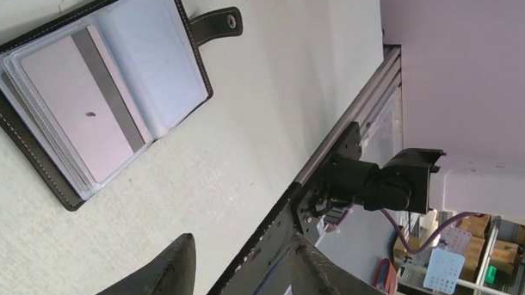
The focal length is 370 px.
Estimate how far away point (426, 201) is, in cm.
44.2
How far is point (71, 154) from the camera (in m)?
0.23
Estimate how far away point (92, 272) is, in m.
0.28
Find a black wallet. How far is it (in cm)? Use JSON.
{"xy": [219, 23], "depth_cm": 29.5}
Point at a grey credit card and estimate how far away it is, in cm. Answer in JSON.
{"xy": [72, 71], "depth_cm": 22.2}
